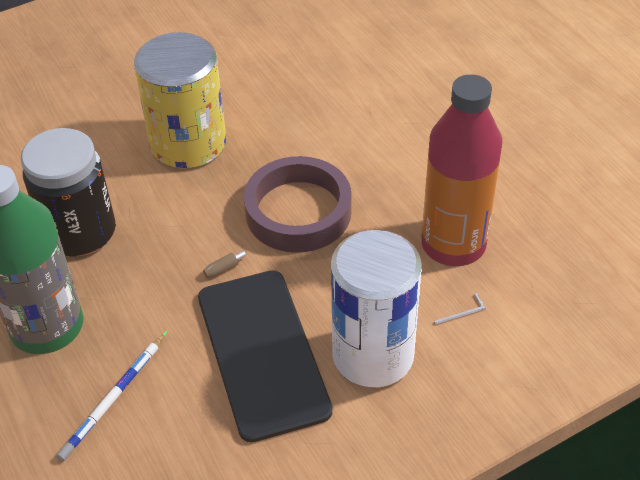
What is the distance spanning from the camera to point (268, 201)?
0.97 meters

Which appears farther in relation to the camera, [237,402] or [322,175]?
[322,175]

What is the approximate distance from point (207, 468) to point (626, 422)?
1121mm

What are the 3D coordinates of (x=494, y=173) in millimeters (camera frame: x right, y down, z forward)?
(140, -53, 847)

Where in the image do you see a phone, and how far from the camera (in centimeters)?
[264,356], 85.0 centimeters

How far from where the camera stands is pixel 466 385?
83.8 cm

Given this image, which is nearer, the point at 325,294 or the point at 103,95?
the point at 325,294

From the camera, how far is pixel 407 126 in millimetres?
1035

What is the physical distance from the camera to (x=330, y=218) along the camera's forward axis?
925 millimetres

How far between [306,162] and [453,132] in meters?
0.19

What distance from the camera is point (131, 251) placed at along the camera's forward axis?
3.072 ft

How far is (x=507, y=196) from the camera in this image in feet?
3.19

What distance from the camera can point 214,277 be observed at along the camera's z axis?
915mm

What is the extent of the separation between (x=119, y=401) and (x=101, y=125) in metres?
0.33

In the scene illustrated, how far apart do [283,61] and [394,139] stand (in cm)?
16.3

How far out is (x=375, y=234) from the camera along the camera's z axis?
30.79 inches

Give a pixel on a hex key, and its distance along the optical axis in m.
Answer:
[463, 313], 0.881 m

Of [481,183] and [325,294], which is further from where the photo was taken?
[325,294]

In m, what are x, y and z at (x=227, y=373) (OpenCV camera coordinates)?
(-0.074, 0.106, 0.840)
